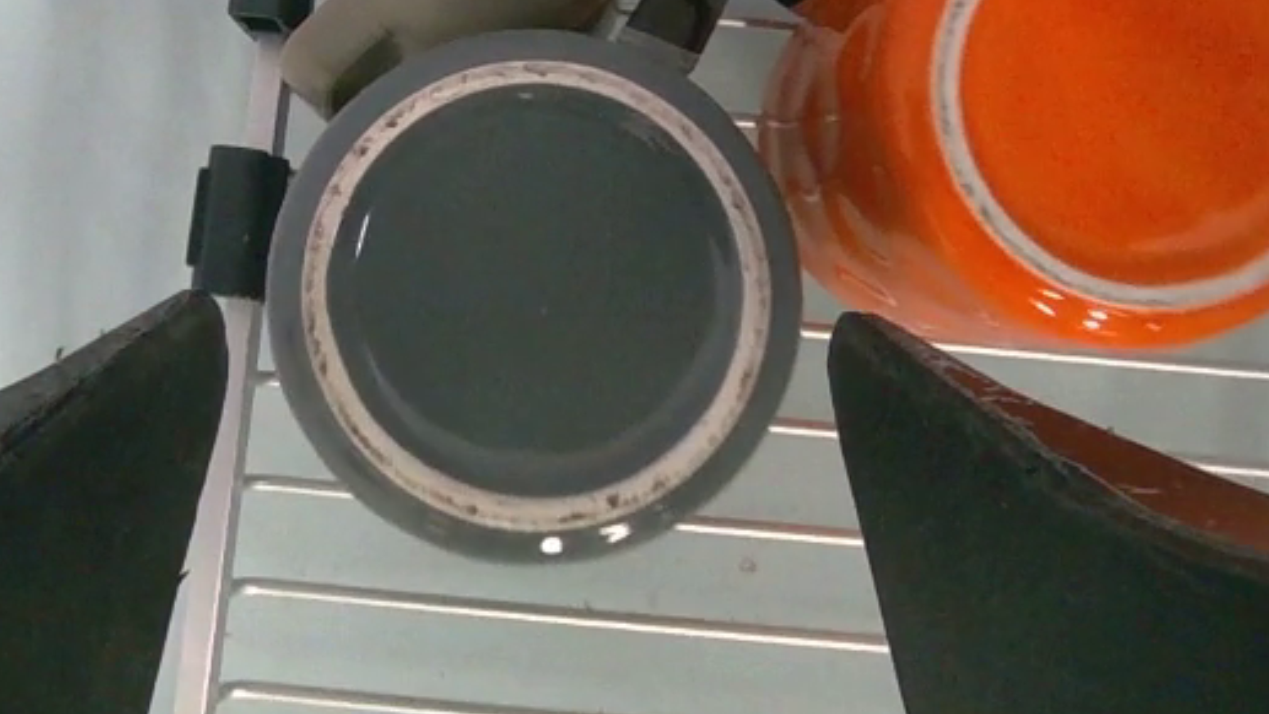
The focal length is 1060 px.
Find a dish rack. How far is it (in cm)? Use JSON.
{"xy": [401, 671], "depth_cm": 28.2}
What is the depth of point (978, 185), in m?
0.165
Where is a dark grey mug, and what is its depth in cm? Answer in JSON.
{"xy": [538, 283], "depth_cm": 16.0}
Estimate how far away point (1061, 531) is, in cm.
8.5
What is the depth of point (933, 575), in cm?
11.1
